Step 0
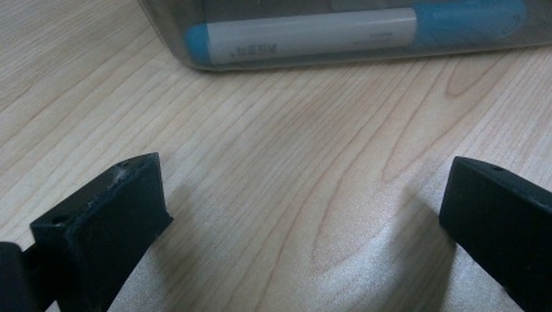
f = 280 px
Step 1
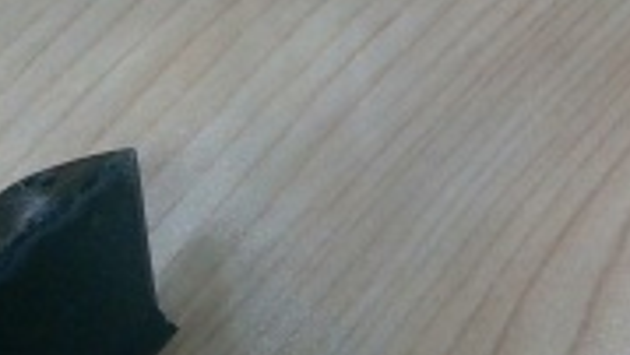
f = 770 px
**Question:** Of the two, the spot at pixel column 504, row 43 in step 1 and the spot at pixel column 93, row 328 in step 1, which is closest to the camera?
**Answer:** The spot at pixel column 93, row 328 in step 1.

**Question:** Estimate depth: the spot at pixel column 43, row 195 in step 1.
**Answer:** ~7.9 centimetres.

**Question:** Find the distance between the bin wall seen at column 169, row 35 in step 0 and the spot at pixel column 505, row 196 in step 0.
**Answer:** ~11.7 centimetres.

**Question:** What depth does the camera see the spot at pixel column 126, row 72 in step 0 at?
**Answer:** ~12.3 centimetres.

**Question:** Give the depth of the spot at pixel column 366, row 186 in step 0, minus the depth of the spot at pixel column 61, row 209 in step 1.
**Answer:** 2.8 centimetres.

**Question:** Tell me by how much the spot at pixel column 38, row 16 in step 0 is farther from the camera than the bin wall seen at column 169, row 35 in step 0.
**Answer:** ~2.9 centimetres.

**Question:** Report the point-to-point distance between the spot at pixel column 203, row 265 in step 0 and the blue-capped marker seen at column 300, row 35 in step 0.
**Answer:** ~9.1 centimetres.

